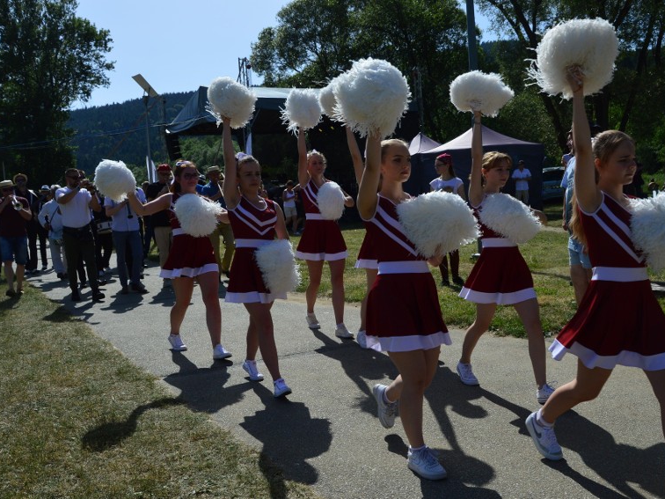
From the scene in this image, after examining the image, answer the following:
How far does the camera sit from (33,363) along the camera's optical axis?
648cm

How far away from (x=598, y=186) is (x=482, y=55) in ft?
132

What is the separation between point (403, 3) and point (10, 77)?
29876 mm

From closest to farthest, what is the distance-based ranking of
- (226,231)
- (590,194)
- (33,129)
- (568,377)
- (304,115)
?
1. (590,194)
2. (568,377)
3. (304,115)
4. (226,231)
5. (33,129)

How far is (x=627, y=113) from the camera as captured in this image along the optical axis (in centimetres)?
2696

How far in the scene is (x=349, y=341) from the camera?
6869 mm

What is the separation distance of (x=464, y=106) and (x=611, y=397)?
2415mm

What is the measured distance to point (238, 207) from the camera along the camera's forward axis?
206 inches

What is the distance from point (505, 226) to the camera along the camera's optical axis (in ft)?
15.6

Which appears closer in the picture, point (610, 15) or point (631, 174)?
point (631, 174)

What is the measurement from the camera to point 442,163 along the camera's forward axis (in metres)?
9.22

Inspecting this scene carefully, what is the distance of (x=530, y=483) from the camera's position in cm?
341

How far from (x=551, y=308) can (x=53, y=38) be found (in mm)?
51168

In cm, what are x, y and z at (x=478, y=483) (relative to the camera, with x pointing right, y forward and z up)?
(78, 345, -126)

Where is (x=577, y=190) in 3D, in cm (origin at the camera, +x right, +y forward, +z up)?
(126, 328, 30)

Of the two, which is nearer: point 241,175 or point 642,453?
point 642,453

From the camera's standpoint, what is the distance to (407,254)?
11.9ft

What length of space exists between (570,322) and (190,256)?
4049mm

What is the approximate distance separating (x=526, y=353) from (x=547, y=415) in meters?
2.37

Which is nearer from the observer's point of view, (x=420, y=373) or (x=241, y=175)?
(x=420, y=373)

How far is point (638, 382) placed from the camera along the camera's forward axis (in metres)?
4.87

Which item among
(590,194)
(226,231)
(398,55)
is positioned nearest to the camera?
(590,194)

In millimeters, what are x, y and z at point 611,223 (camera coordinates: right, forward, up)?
(1440, 3293, 132)
